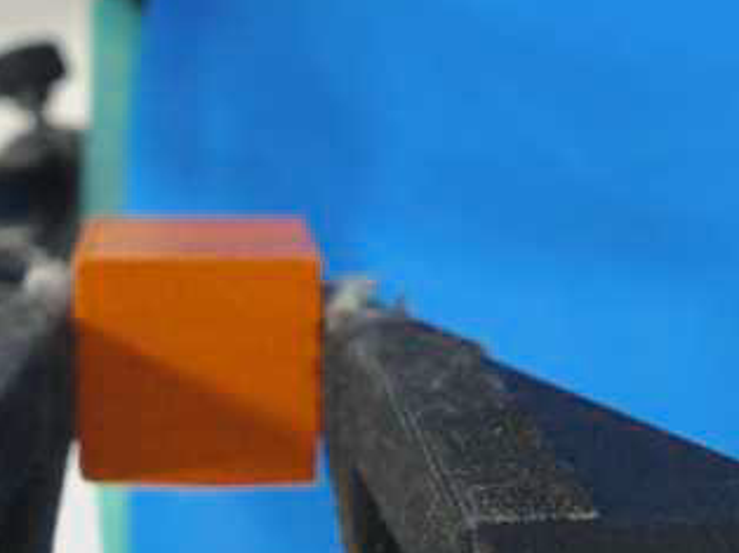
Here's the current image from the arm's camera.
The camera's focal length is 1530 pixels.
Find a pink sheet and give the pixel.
Not found
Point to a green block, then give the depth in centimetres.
Not in frame
Estimate depth: the point at (375, 224). In centimetres, please. Round it.
40
Can you see the block? Return a boolean.
True
depth from camera for the point at (568, 201)
In centimetres, please. Round it.
39
